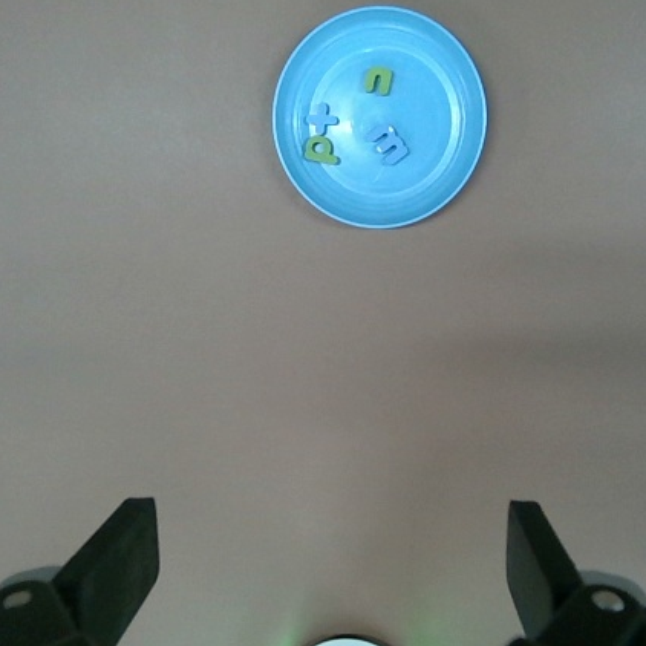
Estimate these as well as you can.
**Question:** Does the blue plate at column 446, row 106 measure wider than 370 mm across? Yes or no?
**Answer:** No

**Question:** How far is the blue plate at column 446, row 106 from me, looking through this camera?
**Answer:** Approx. 22 in

